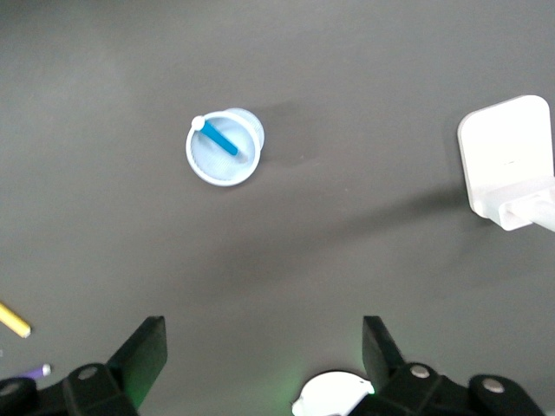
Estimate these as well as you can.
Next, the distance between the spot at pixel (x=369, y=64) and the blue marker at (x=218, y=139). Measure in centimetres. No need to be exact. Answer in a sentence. The distance separating the spot at pixel (x=369, y=64) and the blue marker at (x=218, y=139) is roughly 23 centimetres.
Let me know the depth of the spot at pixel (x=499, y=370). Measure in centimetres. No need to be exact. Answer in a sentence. Relative to the camera, the spot at pixel (x=499, y=370) sits at a depth of 65 centimetres.
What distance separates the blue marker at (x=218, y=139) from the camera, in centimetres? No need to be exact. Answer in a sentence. The blue marker at (x=218, y=139) has a depth from the camera of 43 centimetres.
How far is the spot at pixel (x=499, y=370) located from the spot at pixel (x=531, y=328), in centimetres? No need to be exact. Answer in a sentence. distance from the spot at pixel (x=499, y=370) to the spot at pixel (x=531, y=328) is roughly 11 centimetres
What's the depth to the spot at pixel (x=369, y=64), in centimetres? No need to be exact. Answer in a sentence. Seen from the camera, the spot at pixel (x=369, y=64) lies at a depth of 46 centimetres.
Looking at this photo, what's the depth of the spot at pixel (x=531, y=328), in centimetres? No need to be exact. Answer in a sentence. From the lens, the spot at pixel (x=531, y=328) is about 61 centimetres away.
